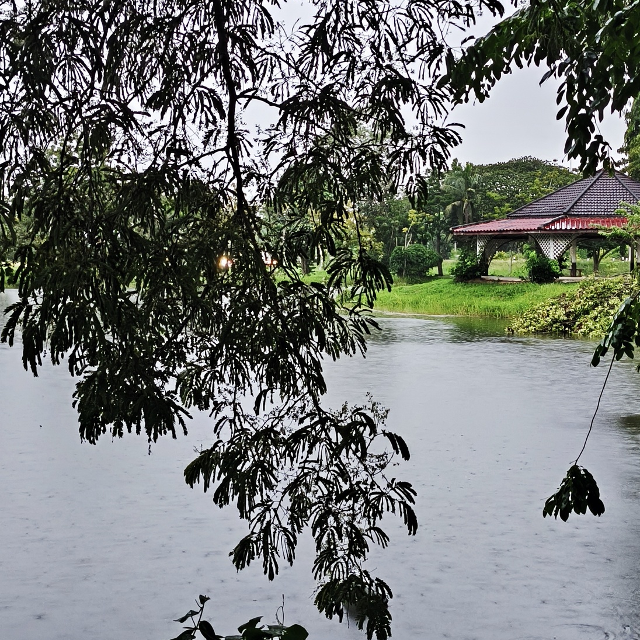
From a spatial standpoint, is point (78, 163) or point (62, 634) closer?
point (78, 163)

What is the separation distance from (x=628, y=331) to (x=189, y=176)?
4.14 feet

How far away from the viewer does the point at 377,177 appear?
11.3 ft

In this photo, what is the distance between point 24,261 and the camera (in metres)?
3.14

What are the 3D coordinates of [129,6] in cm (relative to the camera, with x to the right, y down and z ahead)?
(-53, -87, 331)

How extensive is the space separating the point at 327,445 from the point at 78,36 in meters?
1.38

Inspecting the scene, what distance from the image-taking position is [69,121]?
10.4ft

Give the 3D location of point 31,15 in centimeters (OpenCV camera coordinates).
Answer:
(-77, -81, 319)

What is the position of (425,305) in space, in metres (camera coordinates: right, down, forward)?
(2.70, -0.36, 29.65)

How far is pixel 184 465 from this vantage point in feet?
34.6

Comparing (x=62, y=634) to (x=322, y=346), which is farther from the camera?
(x=62, y=634)

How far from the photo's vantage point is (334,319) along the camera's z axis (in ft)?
11.3

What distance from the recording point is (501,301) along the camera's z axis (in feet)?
90.8

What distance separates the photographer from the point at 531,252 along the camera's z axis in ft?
95.9

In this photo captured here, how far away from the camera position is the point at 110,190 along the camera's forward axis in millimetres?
3171

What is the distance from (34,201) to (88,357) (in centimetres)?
42

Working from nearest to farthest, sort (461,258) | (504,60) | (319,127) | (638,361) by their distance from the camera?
(504,60)
(319,127)
(638,361)
(461,258)

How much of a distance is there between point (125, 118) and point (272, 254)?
580 mm

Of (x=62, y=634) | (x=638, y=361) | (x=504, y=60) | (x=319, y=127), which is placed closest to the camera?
(x=504, y=60)

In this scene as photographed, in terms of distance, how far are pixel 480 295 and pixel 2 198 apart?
26.2 meters

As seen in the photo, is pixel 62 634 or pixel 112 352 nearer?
pixel 112 352

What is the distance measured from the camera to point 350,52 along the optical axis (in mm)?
3416

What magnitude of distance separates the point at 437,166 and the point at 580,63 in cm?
112
